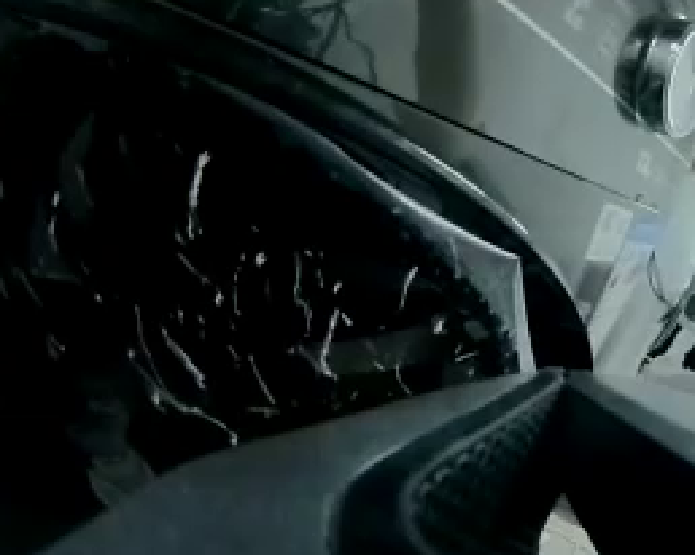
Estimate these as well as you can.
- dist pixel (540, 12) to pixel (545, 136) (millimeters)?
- Approximately 48 millimeters.
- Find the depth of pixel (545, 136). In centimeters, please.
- Approximately 13.4 centimeters.
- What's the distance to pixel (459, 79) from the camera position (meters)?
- Approximately 0.111 meters.
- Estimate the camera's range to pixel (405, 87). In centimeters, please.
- Approximately 10.9 centimeters.
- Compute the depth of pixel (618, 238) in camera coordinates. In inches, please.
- Approximately 7.6 inches.
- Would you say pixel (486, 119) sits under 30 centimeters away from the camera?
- Yes.
